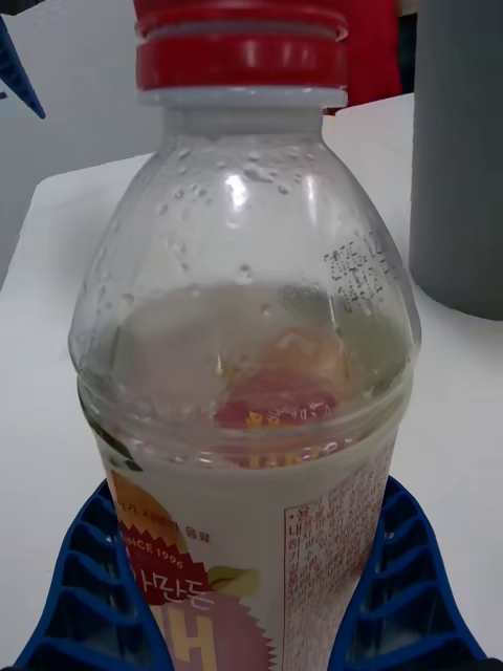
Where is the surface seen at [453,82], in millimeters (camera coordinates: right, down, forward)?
(131, -164, 259)

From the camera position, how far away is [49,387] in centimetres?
34.5

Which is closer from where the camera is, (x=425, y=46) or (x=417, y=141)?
(x=425, y=46)

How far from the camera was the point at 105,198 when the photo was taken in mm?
655

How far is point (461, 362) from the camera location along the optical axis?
31.6cm

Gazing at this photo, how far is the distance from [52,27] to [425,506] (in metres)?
1.123

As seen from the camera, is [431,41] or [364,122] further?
[364,122]

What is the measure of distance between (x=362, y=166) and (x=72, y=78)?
2.431 ft

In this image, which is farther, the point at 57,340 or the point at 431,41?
the point at 57,340

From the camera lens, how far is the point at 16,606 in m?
0.221

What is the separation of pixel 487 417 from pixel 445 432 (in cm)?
3.2

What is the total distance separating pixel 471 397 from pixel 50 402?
0.321 metres

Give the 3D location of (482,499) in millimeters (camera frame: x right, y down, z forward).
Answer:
(137, 94, 237)

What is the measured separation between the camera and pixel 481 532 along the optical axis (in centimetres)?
22.4

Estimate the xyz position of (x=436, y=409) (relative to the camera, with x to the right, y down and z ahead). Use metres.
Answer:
(0.133, 0.050, 0.288)

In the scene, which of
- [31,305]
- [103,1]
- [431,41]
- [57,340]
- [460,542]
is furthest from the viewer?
[103,1]

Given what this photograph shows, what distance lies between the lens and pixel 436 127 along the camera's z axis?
0.948 feet

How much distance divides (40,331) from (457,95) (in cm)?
39.6

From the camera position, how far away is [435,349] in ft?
1.084

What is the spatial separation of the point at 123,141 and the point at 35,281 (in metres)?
0.713

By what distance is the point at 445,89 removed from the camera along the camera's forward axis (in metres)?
0.267

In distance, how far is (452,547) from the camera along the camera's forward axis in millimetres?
221

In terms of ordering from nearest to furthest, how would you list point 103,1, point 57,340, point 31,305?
point 57,340 < point 31,305 < point 103,1
